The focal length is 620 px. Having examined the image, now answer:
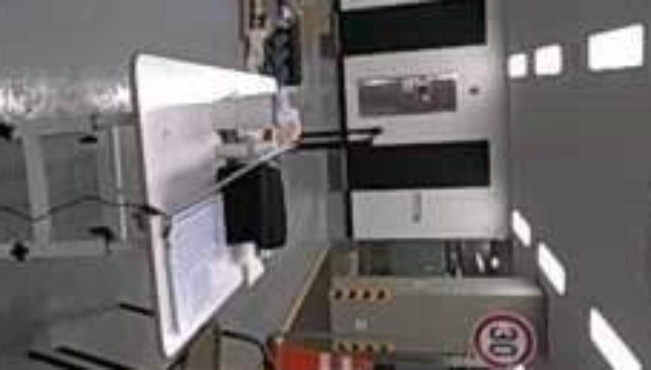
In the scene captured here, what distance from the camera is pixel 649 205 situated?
4517mm

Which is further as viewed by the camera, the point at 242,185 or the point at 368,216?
the point at 368,216

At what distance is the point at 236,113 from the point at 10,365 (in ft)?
3.483

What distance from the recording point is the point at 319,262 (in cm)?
825.5

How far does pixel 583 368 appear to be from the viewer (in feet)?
20.962

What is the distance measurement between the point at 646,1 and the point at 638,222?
152.3 cm

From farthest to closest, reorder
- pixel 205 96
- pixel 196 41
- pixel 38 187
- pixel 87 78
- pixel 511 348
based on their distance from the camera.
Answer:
1. pixel 511 348
2. pixel 196 41
3. pixel 87 78
4. pixel 205 96
5. pixel 38 187

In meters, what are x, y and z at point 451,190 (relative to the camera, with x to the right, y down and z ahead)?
(1.787, 0.081, 9.537)

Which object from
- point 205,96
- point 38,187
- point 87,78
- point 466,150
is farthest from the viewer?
point 466,150

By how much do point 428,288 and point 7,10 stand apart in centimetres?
721.2

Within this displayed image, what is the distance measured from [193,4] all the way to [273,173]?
231.5 cm

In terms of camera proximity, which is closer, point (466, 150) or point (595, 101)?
point (595, 101)

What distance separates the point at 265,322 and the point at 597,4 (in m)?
3.748

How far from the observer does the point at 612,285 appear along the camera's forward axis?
5.443m

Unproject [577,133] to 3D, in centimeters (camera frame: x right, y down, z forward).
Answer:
(229.4, -48.4, 620.0)

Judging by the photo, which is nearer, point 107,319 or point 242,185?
point 242,185

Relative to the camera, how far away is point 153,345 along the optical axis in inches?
110.16

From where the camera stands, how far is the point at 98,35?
2413 millimetres

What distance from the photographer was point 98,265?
7.670 feet

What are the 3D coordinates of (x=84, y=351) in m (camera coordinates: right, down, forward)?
(-0.891, 0.618, 2.186)

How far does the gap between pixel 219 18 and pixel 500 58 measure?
5.562 metres

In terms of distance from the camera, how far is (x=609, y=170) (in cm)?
535.0

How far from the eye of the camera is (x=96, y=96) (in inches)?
93.63
